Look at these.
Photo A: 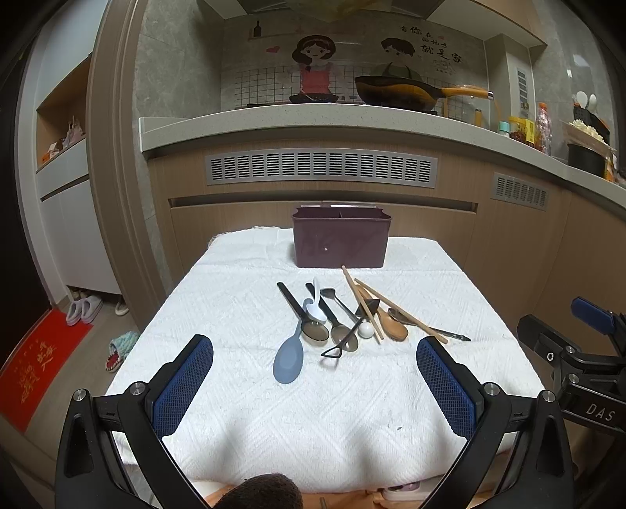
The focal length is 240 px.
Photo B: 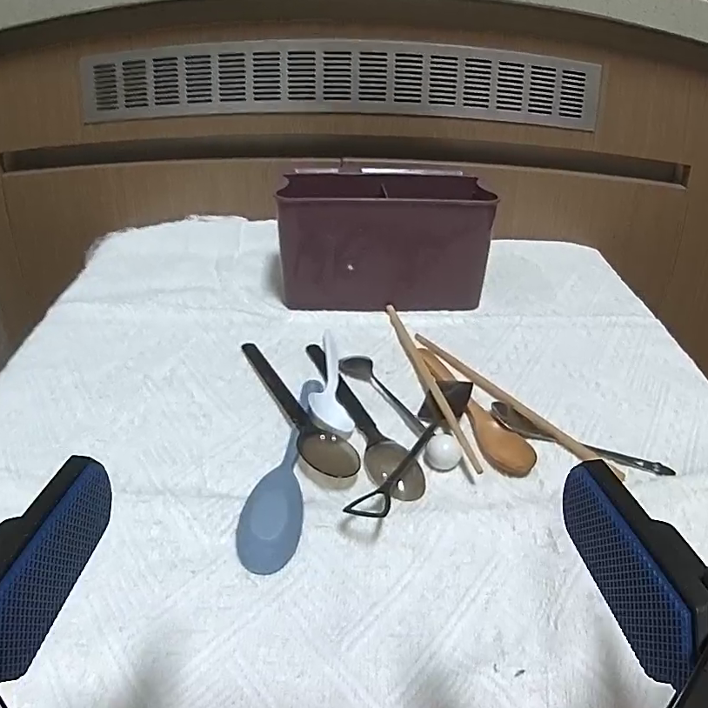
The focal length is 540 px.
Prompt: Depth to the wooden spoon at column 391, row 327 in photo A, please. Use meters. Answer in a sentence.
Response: It's 0.320 metres away.

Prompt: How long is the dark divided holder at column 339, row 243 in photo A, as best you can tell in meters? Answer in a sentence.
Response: My estimate is 0.182 metres.

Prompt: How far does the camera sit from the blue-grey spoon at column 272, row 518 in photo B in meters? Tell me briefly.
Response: 0.263 metres from the camera.

